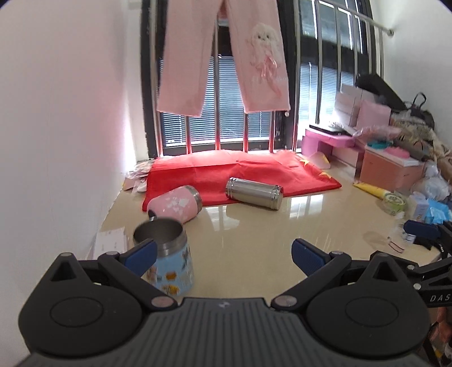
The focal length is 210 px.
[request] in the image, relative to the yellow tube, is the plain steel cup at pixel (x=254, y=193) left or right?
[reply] left
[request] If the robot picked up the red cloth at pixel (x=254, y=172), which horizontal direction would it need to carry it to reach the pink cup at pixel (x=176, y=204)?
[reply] left
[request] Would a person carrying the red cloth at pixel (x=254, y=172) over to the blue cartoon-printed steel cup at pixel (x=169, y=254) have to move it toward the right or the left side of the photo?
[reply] left
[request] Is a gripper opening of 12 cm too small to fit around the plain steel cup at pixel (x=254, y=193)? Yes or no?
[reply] no
